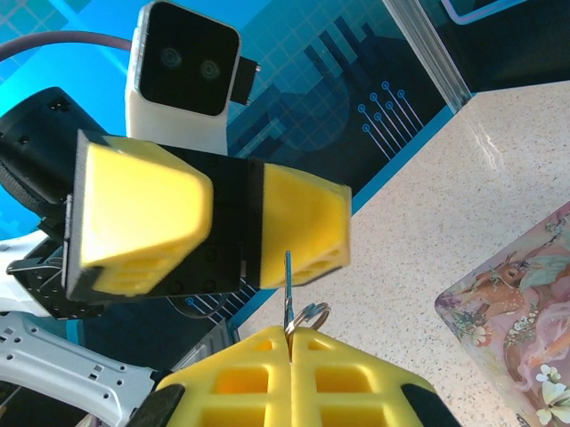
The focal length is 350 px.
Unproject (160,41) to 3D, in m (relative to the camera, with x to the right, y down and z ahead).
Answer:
(-0.053, -0.074, 0.146)

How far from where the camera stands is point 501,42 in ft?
2.06

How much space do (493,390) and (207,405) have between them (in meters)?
0.35

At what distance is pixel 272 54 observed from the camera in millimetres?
687

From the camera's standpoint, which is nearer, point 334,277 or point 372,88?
point 334,277

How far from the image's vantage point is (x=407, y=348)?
406 millimetres

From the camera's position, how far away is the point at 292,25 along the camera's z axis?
0.68m

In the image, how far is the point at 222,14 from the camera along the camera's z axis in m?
0.65

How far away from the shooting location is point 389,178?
73.9 centimetres

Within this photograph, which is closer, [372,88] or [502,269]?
[502,269]

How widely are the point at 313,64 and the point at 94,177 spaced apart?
0.70 m

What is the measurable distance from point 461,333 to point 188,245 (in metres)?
0.27

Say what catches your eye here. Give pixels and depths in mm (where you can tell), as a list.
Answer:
- key (287, 284)
- tin (517, 328): 252 mm

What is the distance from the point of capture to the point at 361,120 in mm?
764

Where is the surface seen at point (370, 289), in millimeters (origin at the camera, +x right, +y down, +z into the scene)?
(125, 109, 522)

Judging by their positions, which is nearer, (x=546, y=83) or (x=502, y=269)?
(x=502, y=269)

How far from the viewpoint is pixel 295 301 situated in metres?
0.64

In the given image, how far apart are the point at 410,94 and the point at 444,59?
9.9cm
